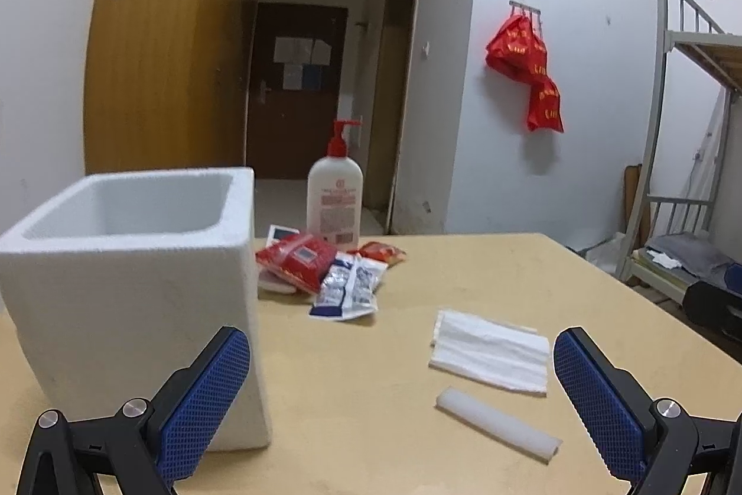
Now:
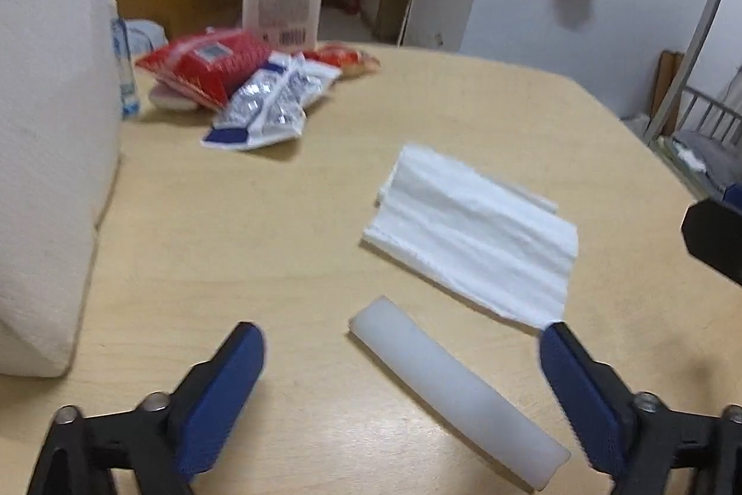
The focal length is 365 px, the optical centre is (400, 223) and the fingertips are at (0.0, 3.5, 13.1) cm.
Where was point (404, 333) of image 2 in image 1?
[466, 401]
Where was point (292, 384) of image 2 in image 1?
[415, 437]
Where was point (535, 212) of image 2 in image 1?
[523, 335]
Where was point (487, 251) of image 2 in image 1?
[498, 359]
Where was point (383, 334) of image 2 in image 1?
[456, 403]
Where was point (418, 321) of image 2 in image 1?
[471, 395]
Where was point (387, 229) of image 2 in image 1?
[442, 356]
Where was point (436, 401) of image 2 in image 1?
[489, 428]
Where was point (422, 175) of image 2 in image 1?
[456, 325]
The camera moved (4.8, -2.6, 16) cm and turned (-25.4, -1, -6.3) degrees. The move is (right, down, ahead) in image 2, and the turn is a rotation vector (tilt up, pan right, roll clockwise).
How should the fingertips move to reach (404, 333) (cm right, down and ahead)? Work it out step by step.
Same point in image 1: (466, 401)
Lens distortion: too large to triangulate
Depth ≈ 14.7 cm
Right of the camera ≈ 0.2 cm
Down from the camera ≈ 4.6 cm
From the fingertips = (right, down, depth) − fingertips = (0.2, 4.6, 14.7) − (0.0, 3.5, 13.1) = (0.2, 1.1, 1.6) cm
Between the fingers? maybe
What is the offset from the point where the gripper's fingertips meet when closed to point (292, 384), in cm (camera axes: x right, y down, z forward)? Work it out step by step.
Same point in image 1: (415, 437)
Lens distortion: too large to triangulate
Depth ≈ 13.2 cm
Right of the camera ≈ -4.3 cm
Down from the camera ≈ 6.5 cm
From the fingertips = (right, down, depth) − fingertips = (-4.3, 6.5, 13.2) − (0.0, 3.5, 13.1) = (-4.3, 3.0, 0.1) cm
Between the fingers? no
